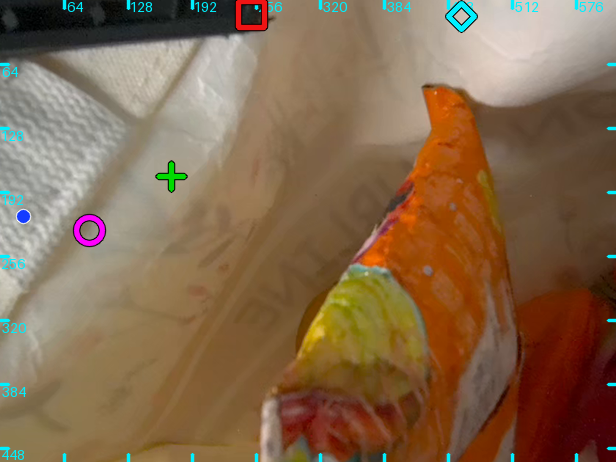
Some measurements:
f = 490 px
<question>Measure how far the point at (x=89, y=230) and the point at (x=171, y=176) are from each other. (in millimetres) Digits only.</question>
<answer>23</answer>
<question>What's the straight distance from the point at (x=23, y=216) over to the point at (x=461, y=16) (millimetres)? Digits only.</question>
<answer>117</answer>
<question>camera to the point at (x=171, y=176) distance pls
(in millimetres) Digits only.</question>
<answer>128</answer>
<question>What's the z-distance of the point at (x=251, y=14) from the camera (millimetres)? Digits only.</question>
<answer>106</answer>
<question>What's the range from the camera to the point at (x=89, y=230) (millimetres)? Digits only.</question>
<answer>119</answer>
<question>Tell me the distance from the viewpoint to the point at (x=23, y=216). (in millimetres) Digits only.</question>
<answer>109</answer>
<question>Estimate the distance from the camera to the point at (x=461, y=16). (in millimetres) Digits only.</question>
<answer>136</answer>
